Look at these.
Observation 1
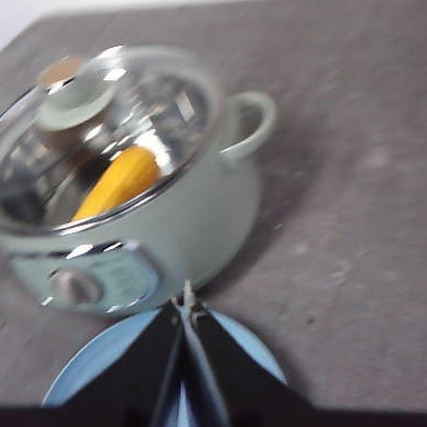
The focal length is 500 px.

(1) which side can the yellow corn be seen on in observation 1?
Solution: left
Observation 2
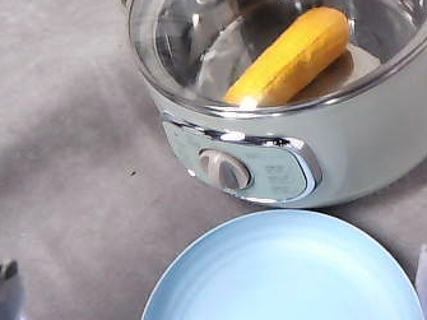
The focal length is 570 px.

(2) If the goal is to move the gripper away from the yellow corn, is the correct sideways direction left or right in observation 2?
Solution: left
